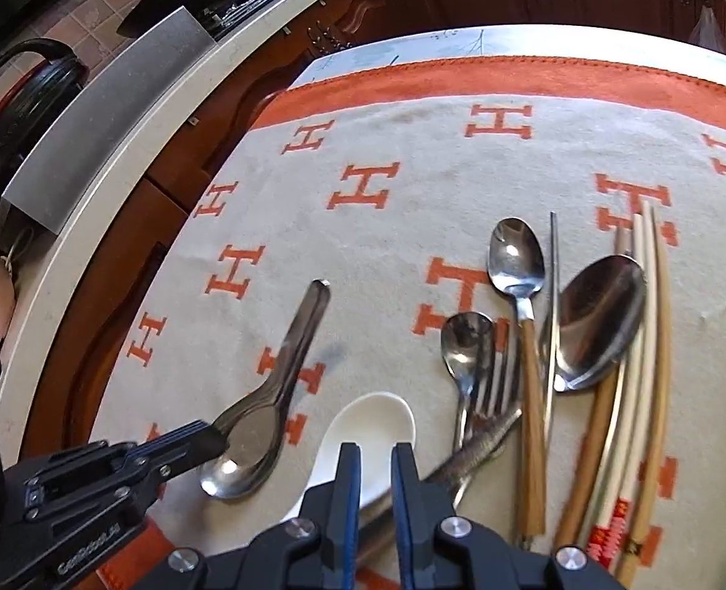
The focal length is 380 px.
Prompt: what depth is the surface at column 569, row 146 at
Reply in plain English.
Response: I'd say 20.2 centimeters.

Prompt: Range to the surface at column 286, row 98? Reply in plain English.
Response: That's 41.3 centimeters.

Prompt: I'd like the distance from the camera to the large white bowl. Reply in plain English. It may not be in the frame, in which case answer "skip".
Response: skip

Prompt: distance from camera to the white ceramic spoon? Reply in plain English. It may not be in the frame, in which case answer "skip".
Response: The depth is 16.7 centimeters.

